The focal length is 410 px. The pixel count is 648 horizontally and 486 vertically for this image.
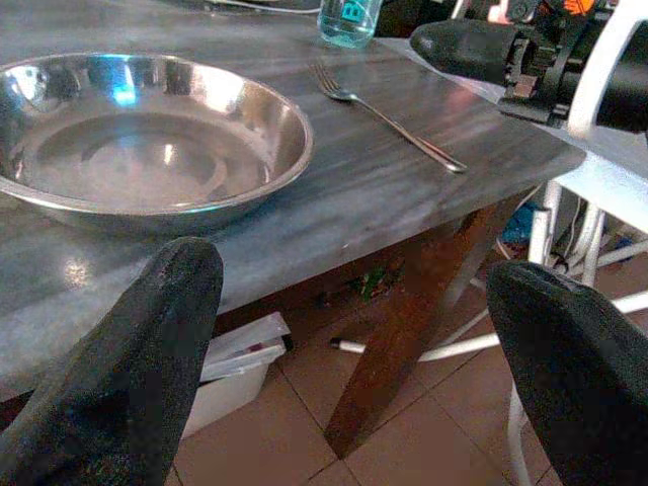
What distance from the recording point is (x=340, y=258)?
0.208 m

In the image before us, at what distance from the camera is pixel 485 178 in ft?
0.961

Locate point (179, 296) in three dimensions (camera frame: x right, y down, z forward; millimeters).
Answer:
(-27, 9, 73)

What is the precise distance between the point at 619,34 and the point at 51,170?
0.853 ft

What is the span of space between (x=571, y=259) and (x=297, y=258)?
0.910 m

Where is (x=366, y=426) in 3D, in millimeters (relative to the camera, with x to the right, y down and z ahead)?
(64, 319, 714)

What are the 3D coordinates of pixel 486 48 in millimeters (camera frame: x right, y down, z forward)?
(82, -103, 211)

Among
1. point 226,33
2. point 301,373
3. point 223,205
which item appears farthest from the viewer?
point 301,373

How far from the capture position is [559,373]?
0.242 feet

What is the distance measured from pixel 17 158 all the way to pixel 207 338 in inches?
6.39

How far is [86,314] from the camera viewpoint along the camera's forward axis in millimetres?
145

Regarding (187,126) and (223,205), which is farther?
(187,126)

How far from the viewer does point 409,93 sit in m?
0.401

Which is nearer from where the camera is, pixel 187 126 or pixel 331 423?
pixel 187 126

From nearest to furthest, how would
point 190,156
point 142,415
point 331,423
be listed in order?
point 142,415, point 190,156, point 331,423

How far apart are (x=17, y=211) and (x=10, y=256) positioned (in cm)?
2.8

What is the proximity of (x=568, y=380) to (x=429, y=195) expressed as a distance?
19.5cm

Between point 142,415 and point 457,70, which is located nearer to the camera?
point 142,415

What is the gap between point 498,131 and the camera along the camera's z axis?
374mm

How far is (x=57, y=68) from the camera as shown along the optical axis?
0.215 meters

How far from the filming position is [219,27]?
42.8 cm

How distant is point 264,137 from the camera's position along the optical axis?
244mm

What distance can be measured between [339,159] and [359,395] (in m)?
0.504
